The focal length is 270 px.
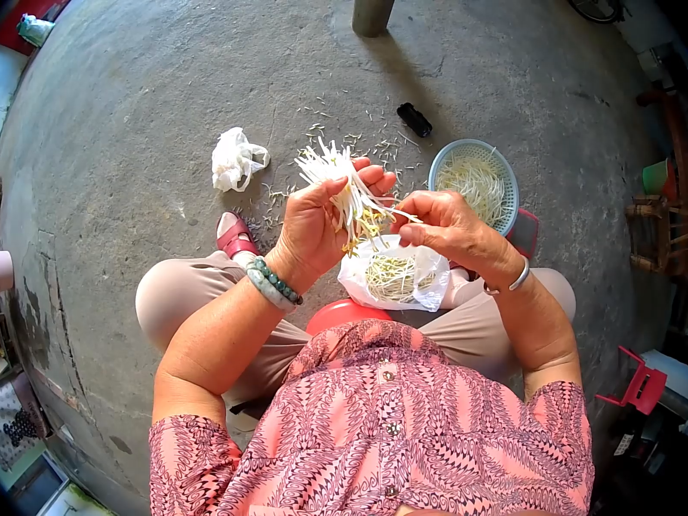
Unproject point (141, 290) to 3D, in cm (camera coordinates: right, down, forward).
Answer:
(-25.4, 4.3, 25.8)

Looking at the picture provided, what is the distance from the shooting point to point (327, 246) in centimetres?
27.3

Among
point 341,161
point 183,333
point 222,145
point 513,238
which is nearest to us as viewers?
point 183,333

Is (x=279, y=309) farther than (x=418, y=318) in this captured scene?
No

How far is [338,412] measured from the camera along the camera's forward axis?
0.688 ft

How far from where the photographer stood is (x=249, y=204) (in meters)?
0.692

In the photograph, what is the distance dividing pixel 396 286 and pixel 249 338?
52.3 cm

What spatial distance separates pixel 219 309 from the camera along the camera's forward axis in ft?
0.812

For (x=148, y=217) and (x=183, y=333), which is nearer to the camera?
(x=183, y=333)

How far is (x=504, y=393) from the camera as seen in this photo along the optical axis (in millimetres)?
232

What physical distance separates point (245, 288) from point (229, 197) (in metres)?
0.535

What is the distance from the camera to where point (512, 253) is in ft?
0.782

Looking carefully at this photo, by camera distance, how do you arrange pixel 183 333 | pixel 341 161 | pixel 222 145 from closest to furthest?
pixel 183 333 → pixel 341 161 → pixel 222 145

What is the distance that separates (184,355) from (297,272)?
15.0 centimetres

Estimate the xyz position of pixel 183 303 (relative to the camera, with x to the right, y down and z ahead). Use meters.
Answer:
(-0.182, 0.053, 0.256)

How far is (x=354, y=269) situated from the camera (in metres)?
0.667

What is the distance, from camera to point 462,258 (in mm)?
247

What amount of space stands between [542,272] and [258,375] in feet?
1.545

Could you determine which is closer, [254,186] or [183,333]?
[183,333]

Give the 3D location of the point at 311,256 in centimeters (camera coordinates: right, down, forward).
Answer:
(-3.2, -0.1, 26.4)

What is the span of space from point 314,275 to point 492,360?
33.9 centimetres

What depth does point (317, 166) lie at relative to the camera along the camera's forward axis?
0.282 m

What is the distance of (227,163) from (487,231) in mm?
658
